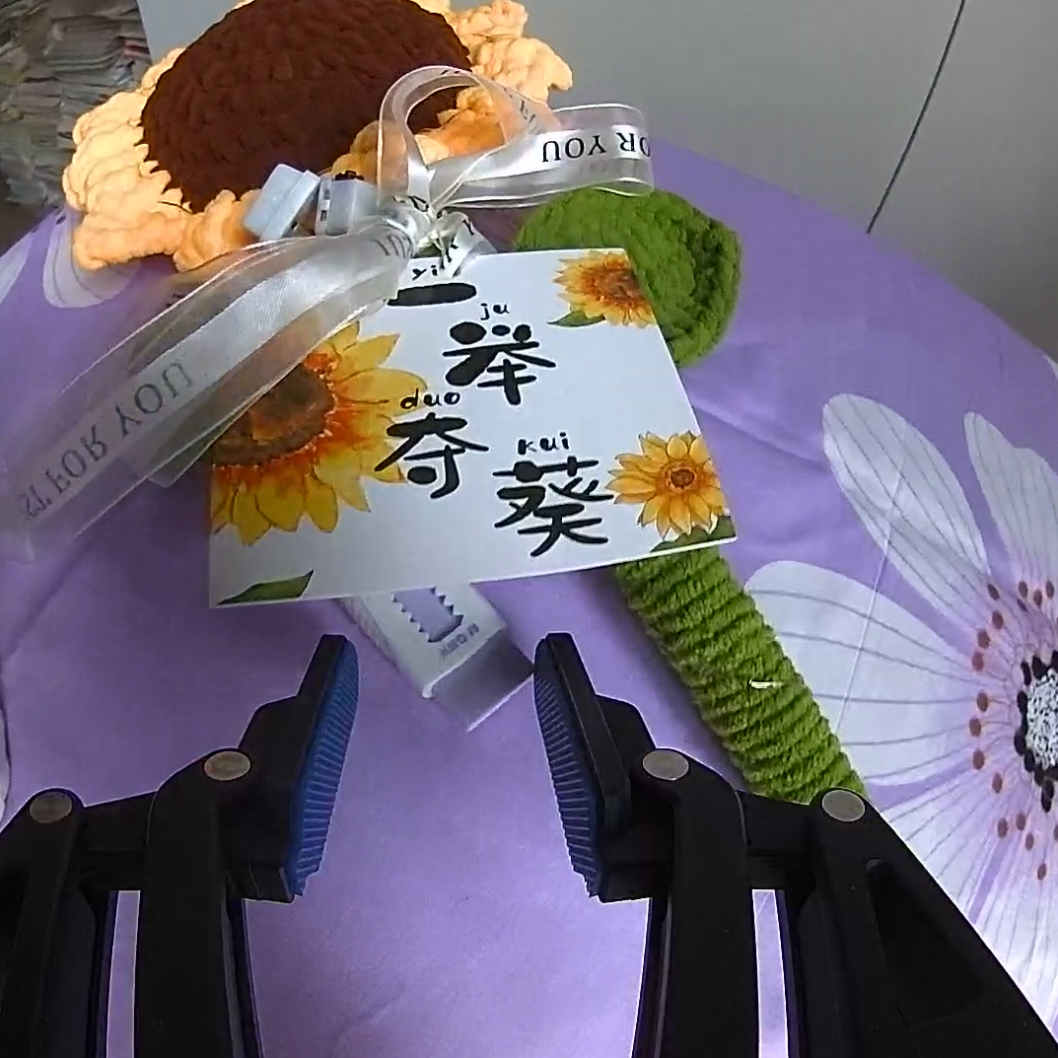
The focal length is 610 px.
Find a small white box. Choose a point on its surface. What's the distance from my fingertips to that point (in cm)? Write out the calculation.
Where the fingertips would meet: at (454, 661), depth ≈ 12.9 cm
Small white box: at (455, 649), depth ≈ 12.9 cm
Ahead = object depth − fingertip depth = 12.9 − 12.9 = 0.0 cm
Right of the fingertips ≈ 0.0 cm
Down from the fingertips ≈ -0.3 cm
Total distance = √(ahead² + right² + down²) = √(0.0² + 0.0² + (-0.3)²) = 0.3 cm
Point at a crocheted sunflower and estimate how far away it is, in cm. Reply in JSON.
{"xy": [297, 97], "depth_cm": 16.3}
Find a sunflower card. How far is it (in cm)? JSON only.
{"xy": [455, 432], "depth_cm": 13.4}
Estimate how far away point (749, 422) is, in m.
0.173
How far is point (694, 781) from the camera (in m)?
0.073
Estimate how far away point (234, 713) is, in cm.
12.9
